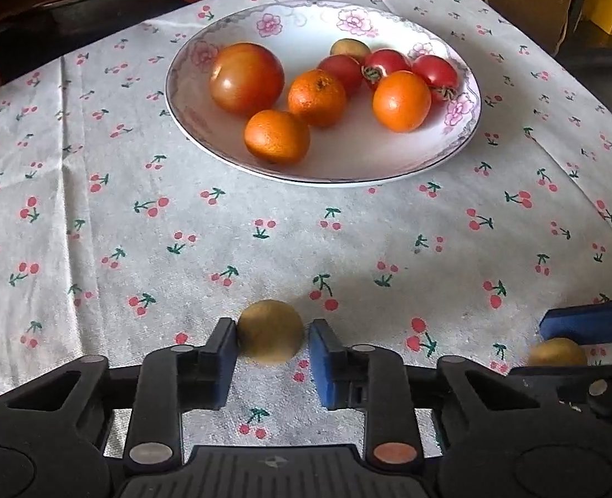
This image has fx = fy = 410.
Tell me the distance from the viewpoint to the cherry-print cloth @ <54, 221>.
7.8 inches
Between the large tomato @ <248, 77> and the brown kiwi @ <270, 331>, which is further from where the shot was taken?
the large tomato
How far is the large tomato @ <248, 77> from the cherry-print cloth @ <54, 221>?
5.2 inches
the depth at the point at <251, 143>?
7.6 inches
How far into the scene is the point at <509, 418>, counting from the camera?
2.7 inches
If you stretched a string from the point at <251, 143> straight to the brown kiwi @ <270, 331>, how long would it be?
3.7 inches
